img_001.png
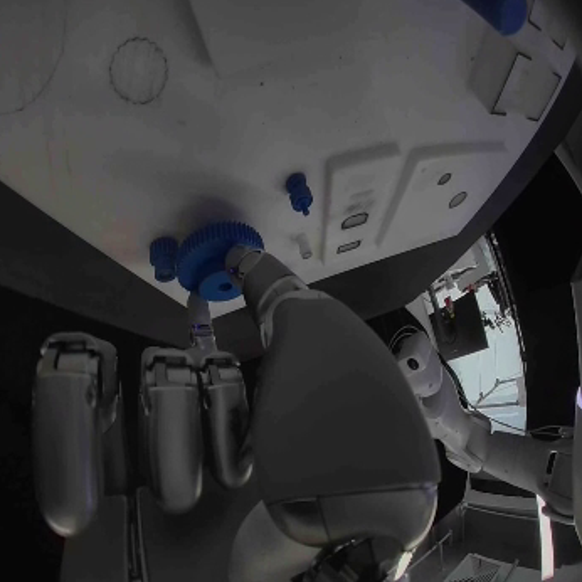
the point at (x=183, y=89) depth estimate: 7.5 cm
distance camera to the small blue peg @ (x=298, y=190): 13.7 cm
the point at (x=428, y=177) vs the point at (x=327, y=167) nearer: The point at (x=327, y=167)
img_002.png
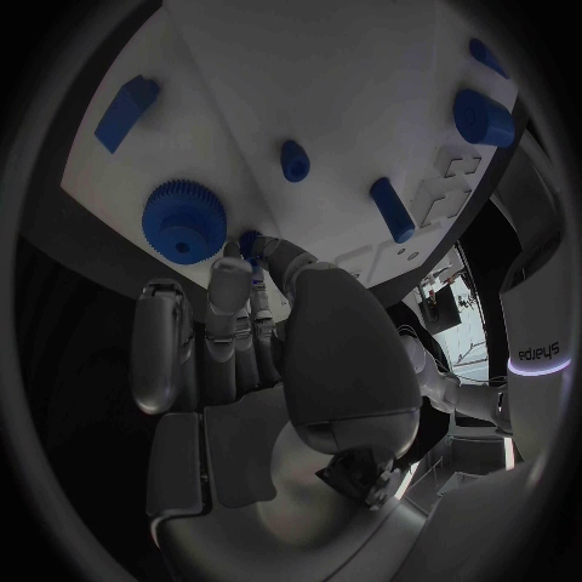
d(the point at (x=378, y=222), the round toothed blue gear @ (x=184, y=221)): 17.9 cm
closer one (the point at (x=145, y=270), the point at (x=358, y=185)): The point at (x=358, y=185)
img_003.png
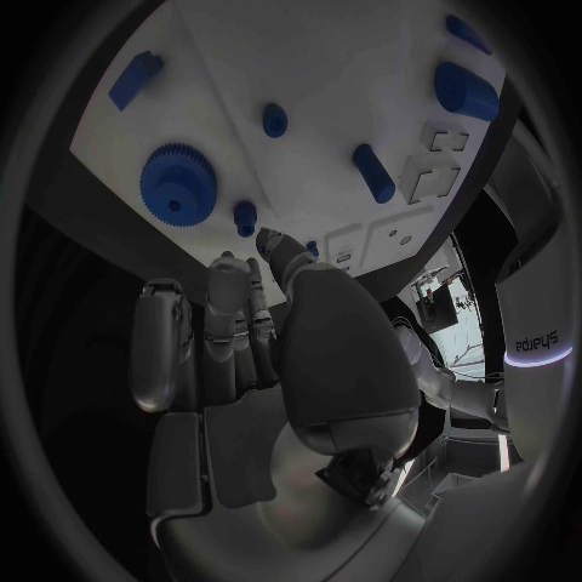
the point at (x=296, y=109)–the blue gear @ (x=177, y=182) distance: 8.4 cm
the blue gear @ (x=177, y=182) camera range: 8.5 cm
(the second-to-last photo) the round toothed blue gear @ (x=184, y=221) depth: 8.4 cm
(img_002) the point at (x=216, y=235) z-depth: 10.8 cm
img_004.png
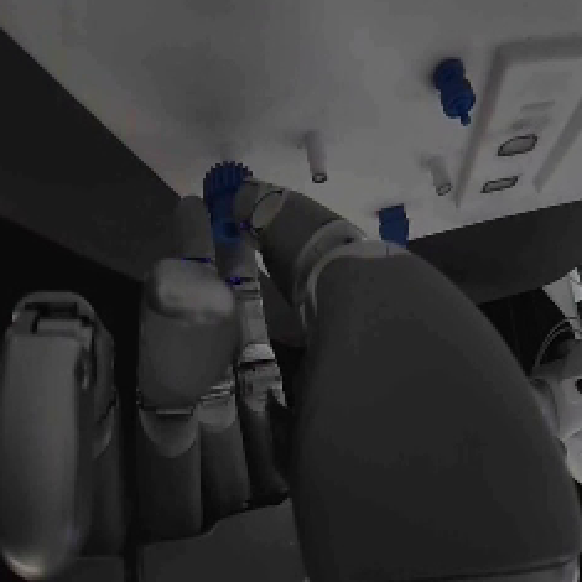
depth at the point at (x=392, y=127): 14.9 cm
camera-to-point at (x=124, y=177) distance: 15.7 cm
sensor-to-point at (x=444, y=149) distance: 16.5 cm
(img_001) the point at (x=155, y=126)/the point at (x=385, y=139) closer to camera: The point at (x=155, y=126)
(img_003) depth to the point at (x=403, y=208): 17.7 cm
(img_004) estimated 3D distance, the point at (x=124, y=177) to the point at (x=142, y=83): 6.0 cm
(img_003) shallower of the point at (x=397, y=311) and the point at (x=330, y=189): The point at (x=330, y=189)
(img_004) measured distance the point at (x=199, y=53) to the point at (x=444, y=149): 13.2 cm
